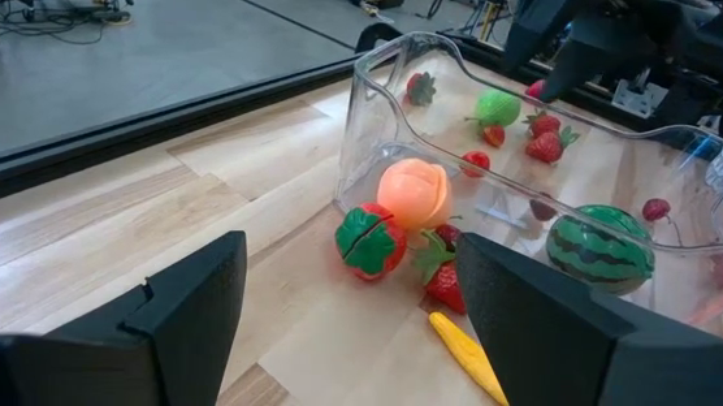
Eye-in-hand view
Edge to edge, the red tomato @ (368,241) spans 4.0 cm.
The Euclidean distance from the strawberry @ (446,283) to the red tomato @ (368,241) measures 6.1 cm.
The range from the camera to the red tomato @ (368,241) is 26.4 cm.
